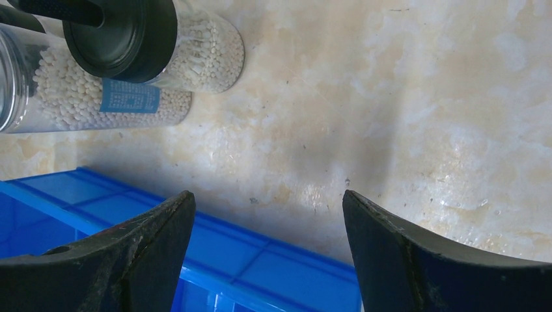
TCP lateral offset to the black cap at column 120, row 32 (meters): 0.08 to the left
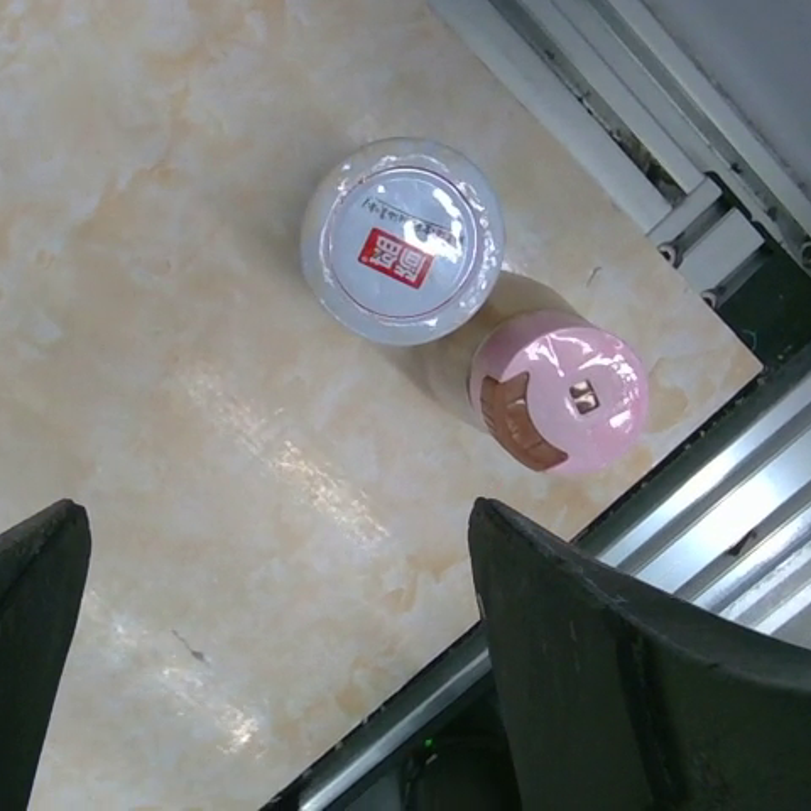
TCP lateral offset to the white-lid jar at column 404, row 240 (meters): 0.04 to the right
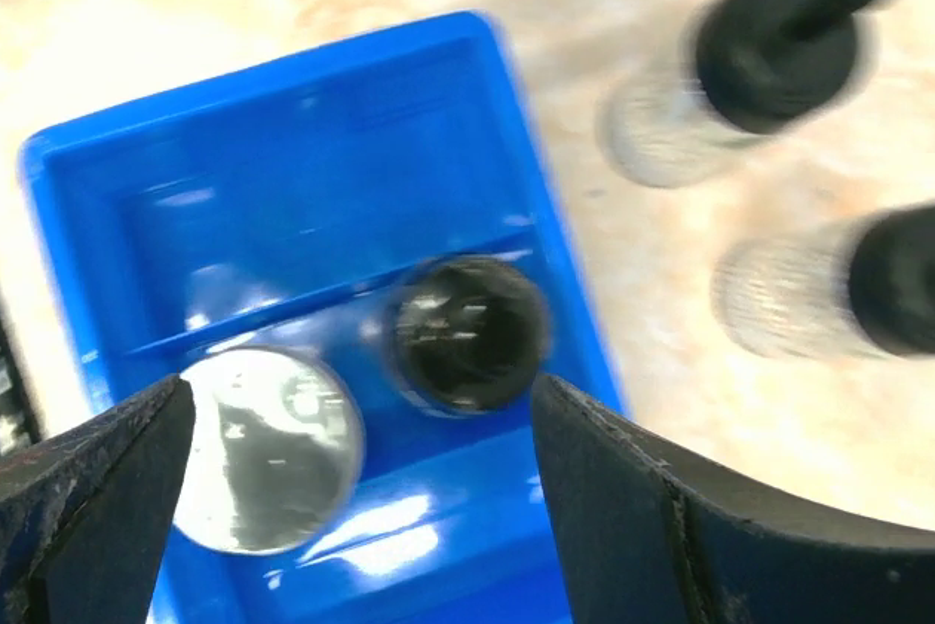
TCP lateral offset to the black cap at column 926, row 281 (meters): 0.21 to the right
